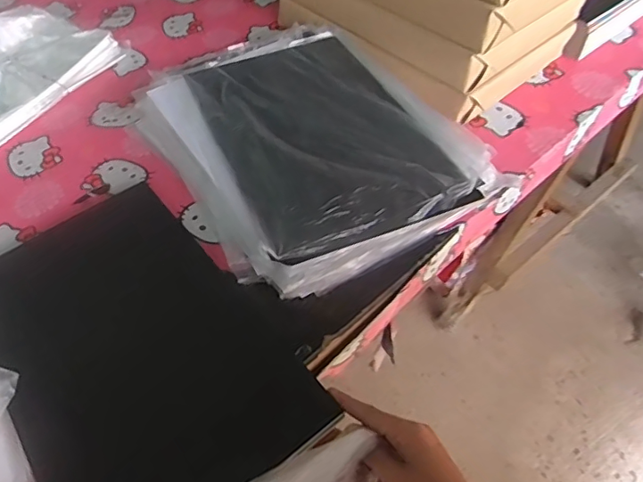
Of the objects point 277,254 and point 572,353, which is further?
point 572,353

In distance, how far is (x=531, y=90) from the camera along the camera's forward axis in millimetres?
863

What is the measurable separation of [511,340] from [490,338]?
0.06 meters

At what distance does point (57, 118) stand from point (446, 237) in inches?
23.50

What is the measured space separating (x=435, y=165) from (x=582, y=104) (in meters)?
0.34

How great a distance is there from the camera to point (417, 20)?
735mm

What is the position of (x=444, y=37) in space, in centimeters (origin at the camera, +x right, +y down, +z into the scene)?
(16.1, -27.4, 72.0)

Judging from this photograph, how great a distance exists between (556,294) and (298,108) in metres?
1.28

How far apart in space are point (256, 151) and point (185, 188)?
111mm

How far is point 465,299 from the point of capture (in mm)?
1551

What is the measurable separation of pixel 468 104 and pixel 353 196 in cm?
25.6

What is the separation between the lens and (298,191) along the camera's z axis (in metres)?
0.62

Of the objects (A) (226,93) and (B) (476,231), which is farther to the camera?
(B) (476,231)

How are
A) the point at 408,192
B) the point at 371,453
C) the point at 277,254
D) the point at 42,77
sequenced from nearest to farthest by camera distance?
1. the point at 371,453
2. the point at 277,254
3. the point at 408,192
4. the point at 42,77

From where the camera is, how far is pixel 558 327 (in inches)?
65.64

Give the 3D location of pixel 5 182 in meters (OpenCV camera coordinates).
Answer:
(-0.448, -0.083, 0.684)

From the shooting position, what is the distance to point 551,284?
174.5 cm

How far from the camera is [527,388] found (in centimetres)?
155.7

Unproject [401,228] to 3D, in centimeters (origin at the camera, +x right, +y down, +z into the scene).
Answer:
(8.6, -1.7, 61.8)

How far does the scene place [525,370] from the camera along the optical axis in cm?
158.3

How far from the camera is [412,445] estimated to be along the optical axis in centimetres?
47.3

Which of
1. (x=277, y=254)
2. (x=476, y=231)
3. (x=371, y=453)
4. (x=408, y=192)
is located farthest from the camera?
(x=476, y=231)

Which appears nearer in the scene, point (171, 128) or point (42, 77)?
point (171, 128)
